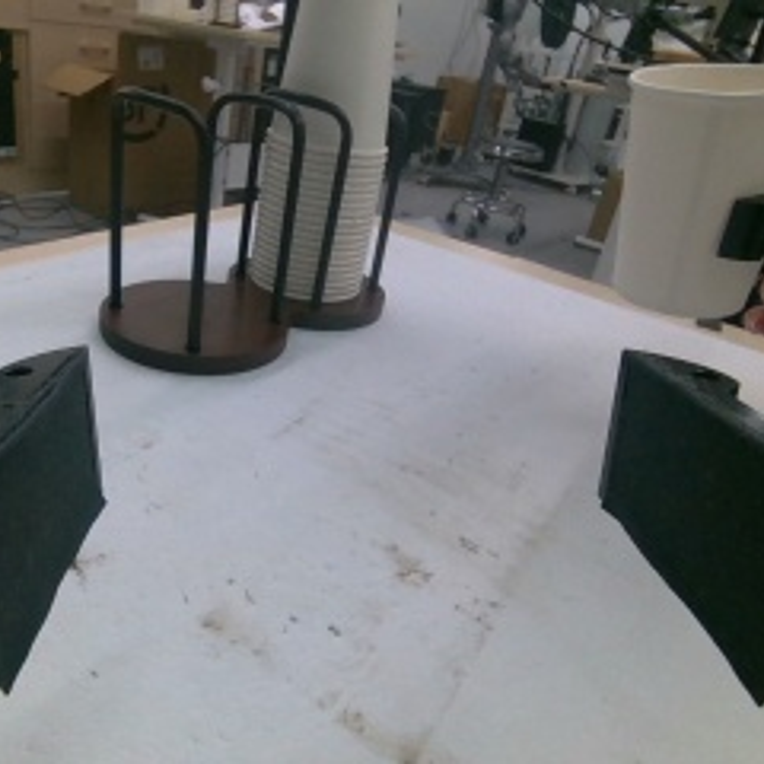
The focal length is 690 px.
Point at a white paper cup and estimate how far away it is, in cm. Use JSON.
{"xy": [727, 119], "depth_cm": 24.4}
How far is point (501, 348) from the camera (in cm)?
44.9
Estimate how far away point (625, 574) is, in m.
0.264
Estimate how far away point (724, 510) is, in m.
0.078
